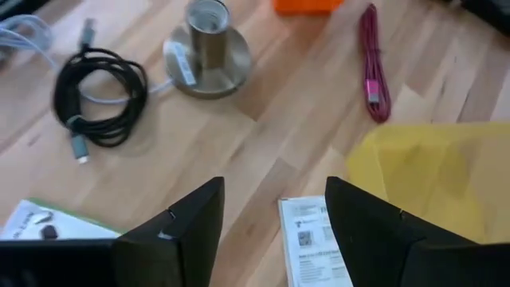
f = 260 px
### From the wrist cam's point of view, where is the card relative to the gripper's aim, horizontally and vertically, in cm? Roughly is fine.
right: 5 / down: 12

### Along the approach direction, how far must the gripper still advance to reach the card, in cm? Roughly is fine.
12

